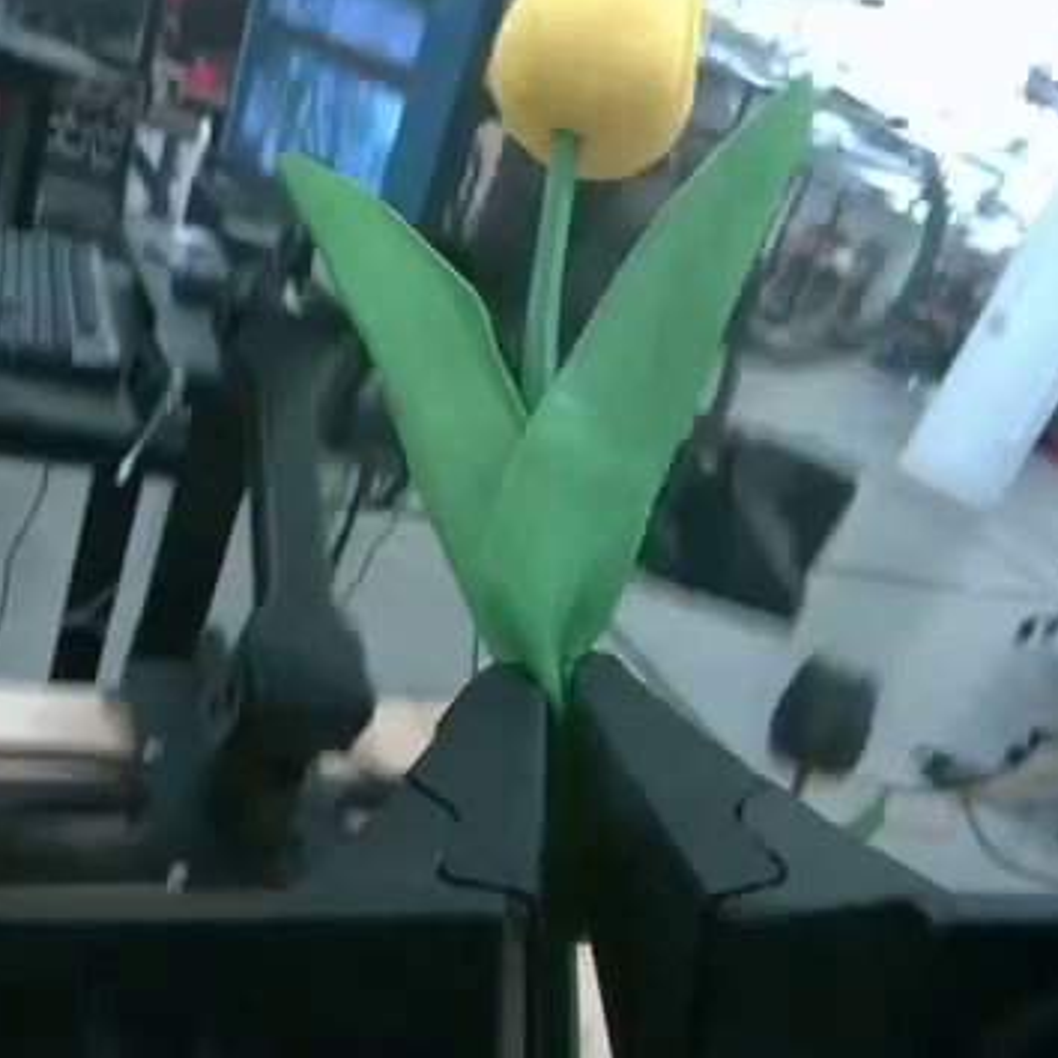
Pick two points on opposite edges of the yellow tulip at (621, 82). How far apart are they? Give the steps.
Real span ~ 3.0 cm
Edges: (491, 82), (694, 82)
Span in the image = 694 - 491 = 203 px
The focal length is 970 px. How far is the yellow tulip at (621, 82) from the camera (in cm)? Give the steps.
Distance = focal length * real span / span in the image = 970 * 3.0 / 203 = 14.3 cm
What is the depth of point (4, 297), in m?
1.065
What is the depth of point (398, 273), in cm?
12.8
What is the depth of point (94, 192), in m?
3.333
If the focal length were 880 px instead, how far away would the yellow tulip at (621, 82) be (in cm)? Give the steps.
Distance = focal length * real span / span in the image = 880 * 3.0 / 203 = 13.0 cm
